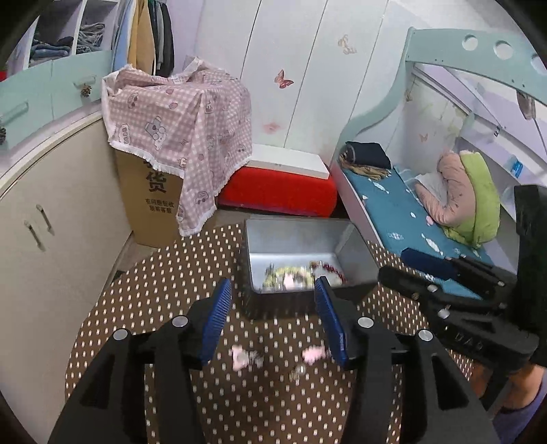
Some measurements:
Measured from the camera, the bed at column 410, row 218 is 104.1 cm away.
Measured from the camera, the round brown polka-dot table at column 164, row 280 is 22.7 cm away.
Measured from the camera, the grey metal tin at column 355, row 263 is 25.7 cm away.
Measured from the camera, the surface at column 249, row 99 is 113.0 cm away.
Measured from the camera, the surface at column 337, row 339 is 7.0 cm away.
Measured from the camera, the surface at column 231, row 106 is 94.5 cm away.
